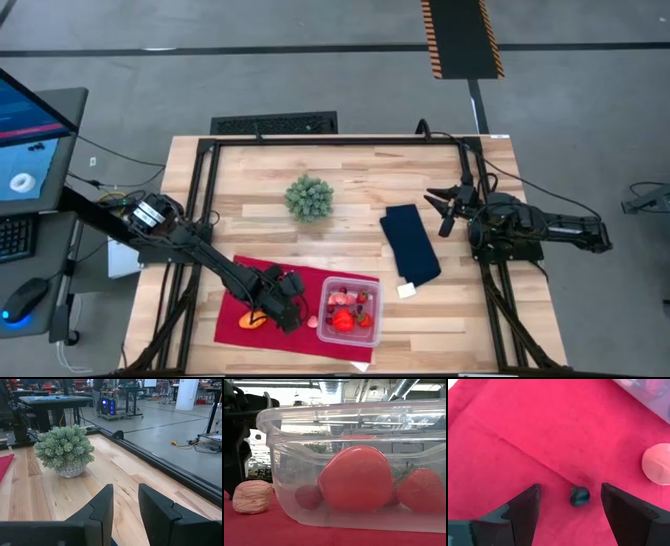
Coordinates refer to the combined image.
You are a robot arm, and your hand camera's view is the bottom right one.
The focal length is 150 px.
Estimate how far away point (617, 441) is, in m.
0.121
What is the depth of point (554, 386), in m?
0.112
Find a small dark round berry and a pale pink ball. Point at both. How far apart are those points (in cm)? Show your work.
Small dark round berry: pixel (580, 496), depth ≈ 10.7 cm
Pale pink ball: pixel (666, 464), depth ≈ 10.4 cm
Offset across the image ≈ 6.5 cm
Depth offset = 10.7 - 10.4 = 0.3 cm
Straight-line distance = sqrt(offset across the image^2 + depth offset^2) = sqrt(6.5^2 + 0.3^2) = 6.5 cm
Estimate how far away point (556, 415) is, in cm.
11.2
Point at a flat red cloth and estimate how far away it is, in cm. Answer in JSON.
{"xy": [499, 439], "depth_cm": 10.4}
